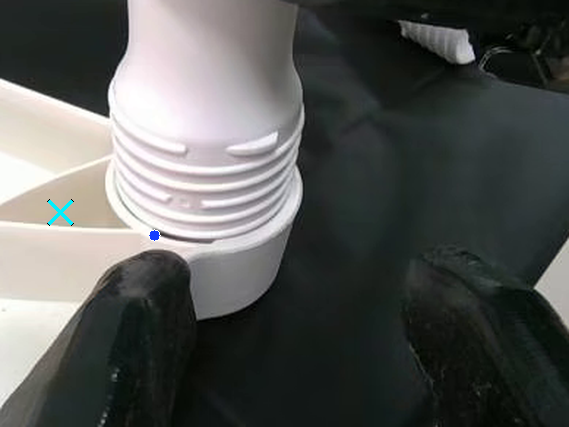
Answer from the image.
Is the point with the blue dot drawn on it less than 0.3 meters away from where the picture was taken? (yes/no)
Yes.

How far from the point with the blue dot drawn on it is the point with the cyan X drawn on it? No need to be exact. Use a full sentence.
From the point with the cyan X drawn on it to the point with the blue dot drawn on it it is 0.03 meters.

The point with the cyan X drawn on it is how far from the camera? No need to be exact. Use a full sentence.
The point with the cyan X drawn on it lies at roughly 0.16 meters from the camera.

